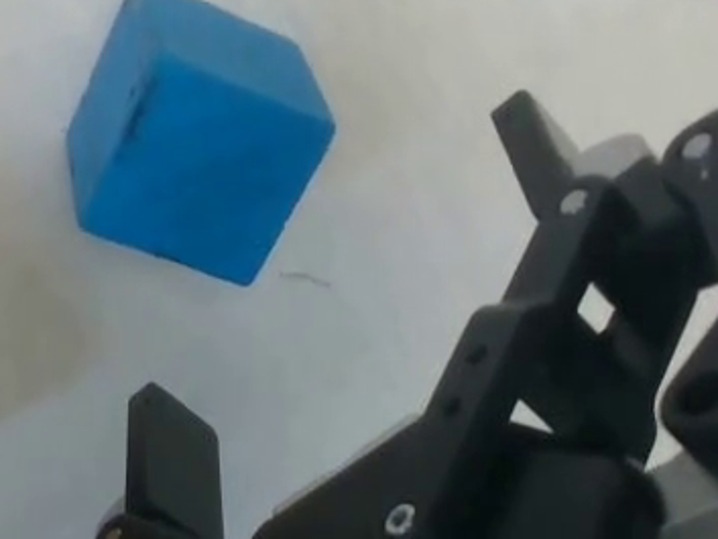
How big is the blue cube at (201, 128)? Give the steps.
True size ≈ 6.6 cm
Edge pixels: (148, 251), (247, 24)
Size in pixels = √((247 − 148)² + (251 − 24)²) = 248 px
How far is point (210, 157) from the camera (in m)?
0.296
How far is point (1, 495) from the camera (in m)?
0.424
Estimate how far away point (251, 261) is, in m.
0.317
